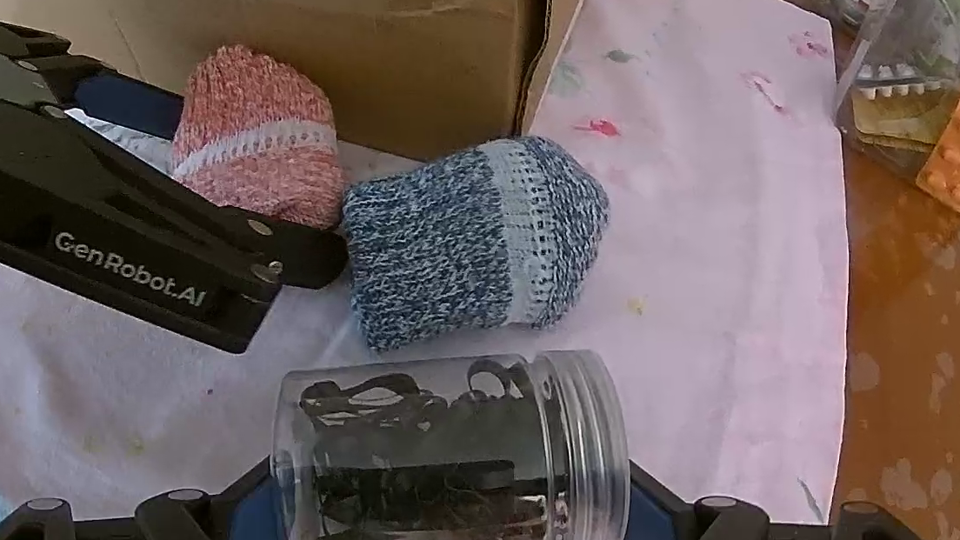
For a narrow frame that holds only half the photo, left or right, which half should go in so the pink roll near (x=256, y=147) is included? Answer: Left.
Would a robot be mistaken if it reported that the blue knitted roll near (x=477, y=241) appears right of the pink roll near (x=256, y=147) in the camera image? Answer: No.
